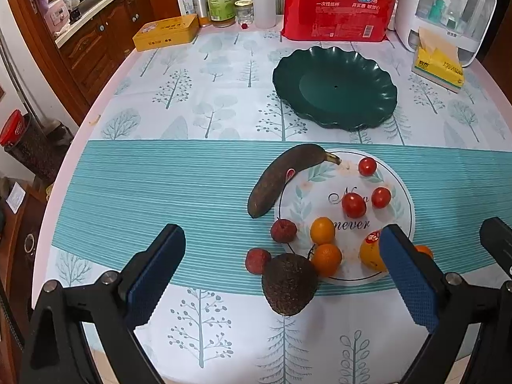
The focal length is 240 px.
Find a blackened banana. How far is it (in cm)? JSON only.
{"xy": [281, 180], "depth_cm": 31.7}
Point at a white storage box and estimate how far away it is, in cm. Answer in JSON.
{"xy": [445, 10], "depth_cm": 45.6}
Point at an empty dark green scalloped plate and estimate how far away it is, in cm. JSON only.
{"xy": [335, 89], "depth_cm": 44.5}
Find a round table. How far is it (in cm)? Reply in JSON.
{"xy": [202, 96], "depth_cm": 44.4}
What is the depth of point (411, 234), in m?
0.295
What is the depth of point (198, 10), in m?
0.586
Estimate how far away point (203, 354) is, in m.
0.210
